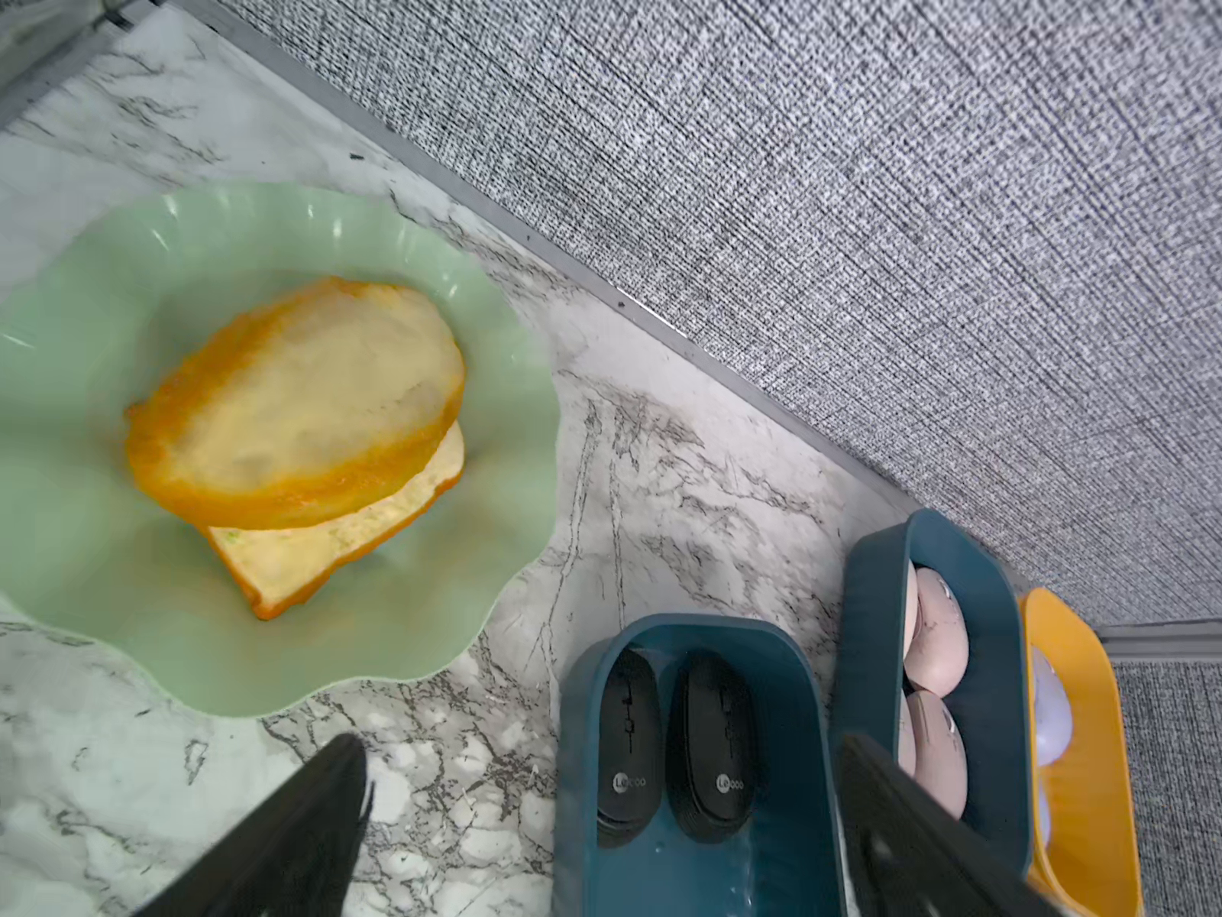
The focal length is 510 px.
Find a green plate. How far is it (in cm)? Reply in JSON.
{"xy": [98, 565], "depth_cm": 19.0}
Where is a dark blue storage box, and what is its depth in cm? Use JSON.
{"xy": [770, 870], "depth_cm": 30.8}
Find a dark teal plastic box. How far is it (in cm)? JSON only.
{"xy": [989, 698], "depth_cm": 43.1}
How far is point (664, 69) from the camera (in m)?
0.312
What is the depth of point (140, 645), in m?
0.177
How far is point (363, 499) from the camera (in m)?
0.227
